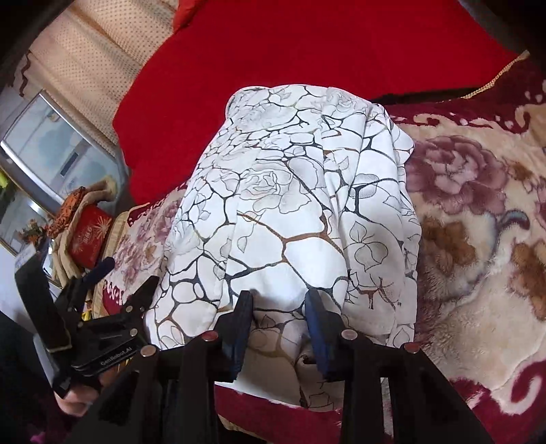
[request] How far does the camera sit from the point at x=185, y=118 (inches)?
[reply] Roughly 20.5 inches.
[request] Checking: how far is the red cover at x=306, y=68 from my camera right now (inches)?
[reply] Roughly 12.2 inches.
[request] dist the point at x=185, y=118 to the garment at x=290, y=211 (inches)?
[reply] Roughly 23.3 inches.
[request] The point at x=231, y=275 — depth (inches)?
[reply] Roughly 5.3 inches.
